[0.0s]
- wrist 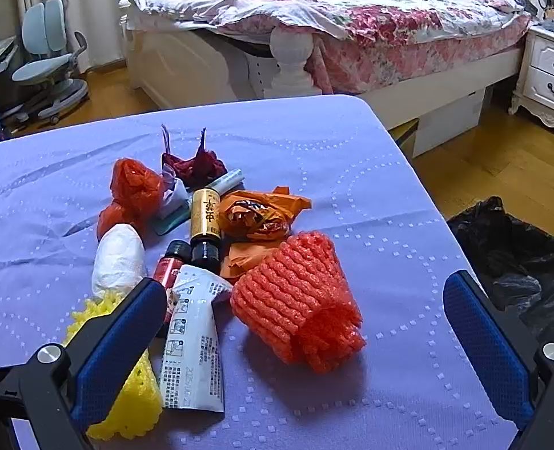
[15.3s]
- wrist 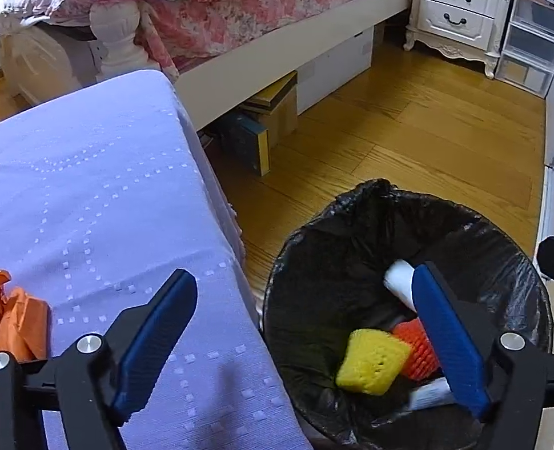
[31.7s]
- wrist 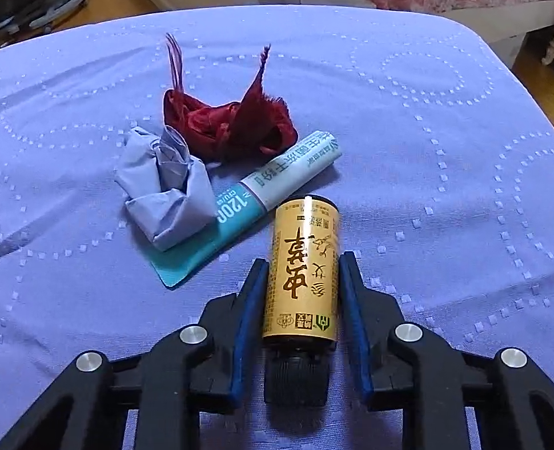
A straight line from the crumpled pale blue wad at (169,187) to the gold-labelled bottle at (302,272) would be seven centimetres long.
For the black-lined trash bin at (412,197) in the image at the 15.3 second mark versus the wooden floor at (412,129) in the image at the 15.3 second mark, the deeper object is the wooden floor.
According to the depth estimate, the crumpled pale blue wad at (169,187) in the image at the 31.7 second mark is fourteen centimetres from the camera.
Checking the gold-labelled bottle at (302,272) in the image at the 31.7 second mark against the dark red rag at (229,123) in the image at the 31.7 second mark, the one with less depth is the gold-labelled bottle.
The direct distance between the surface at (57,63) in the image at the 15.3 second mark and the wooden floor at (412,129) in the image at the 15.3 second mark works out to one hundred twenty-three centimetres.
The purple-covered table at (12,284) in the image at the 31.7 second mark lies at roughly thirteen centimetres from the camera.
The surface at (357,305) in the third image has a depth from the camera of nine centimetres.
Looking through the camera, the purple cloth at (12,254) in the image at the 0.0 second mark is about twenty-seven centimetres away.
